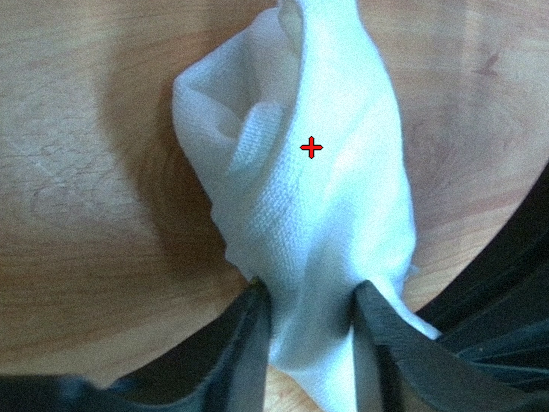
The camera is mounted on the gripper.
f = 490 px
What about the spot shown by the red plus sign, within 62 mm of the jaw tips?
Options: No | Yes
Yes
